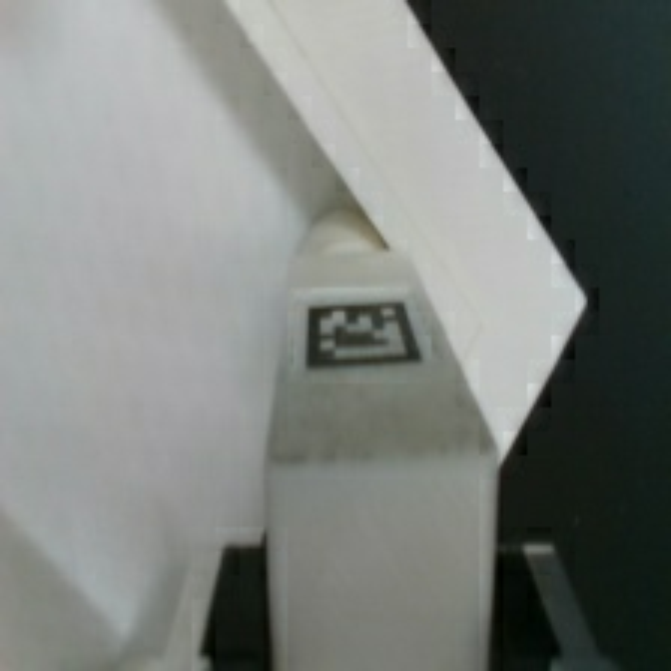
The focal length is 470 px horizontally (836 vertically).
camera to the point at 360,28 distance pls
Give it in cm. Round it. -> Approximately 11 cm.
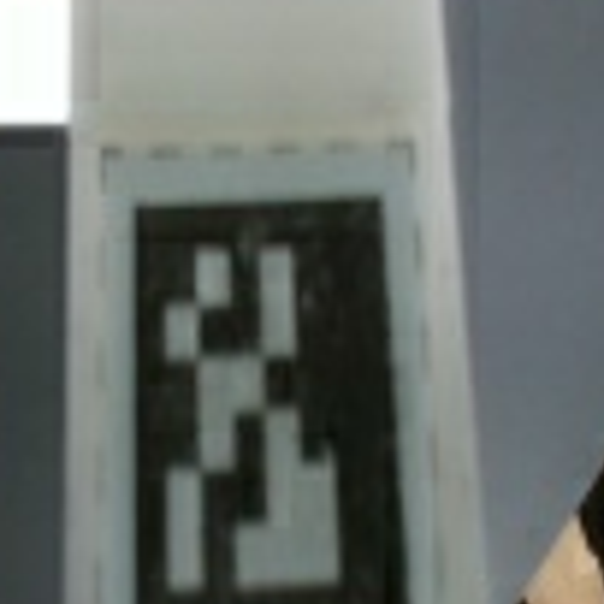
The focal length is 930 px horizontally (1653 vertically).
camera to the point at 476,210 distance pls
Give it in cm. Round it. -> Approximately 25 cm.
